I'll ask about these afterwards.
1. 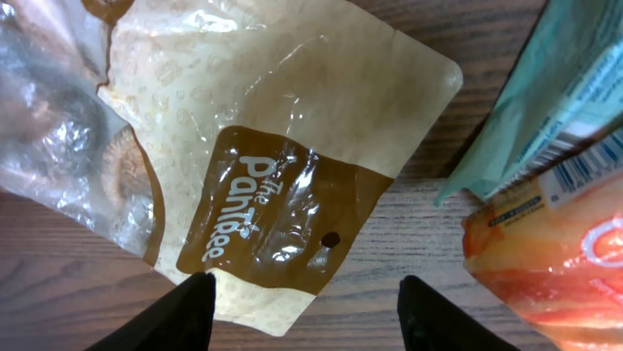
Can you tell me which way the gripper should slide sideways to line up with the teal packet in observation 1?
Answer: right
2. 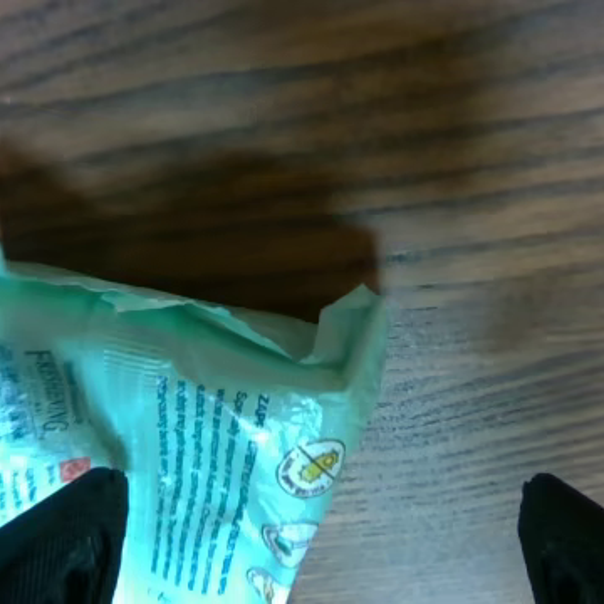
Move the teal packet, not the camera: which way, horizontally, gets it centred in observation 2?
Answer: right
